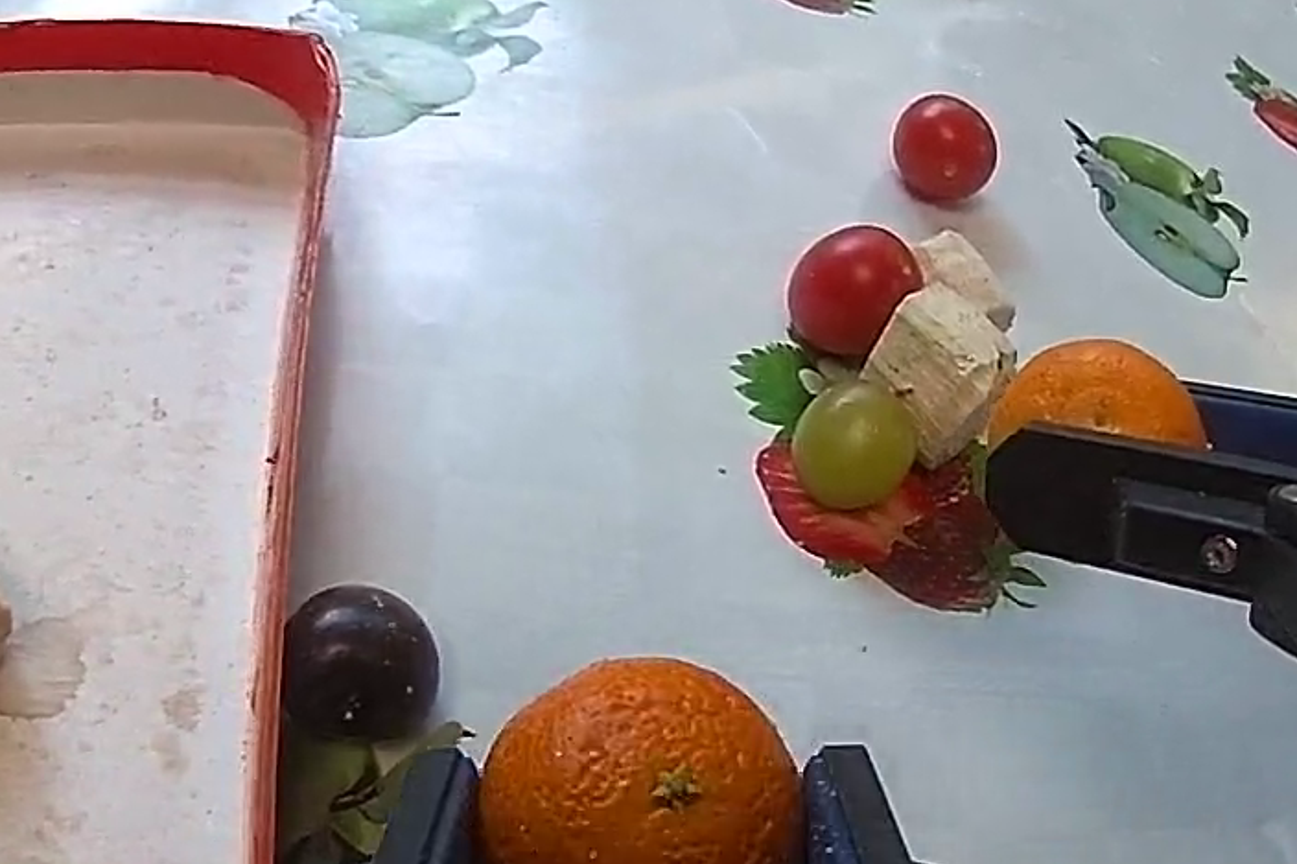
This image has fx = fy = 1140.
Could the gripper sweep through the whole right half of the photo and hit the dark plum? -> No.
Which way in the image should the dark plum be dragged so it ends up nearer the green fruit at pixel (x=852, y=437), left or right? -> Right.
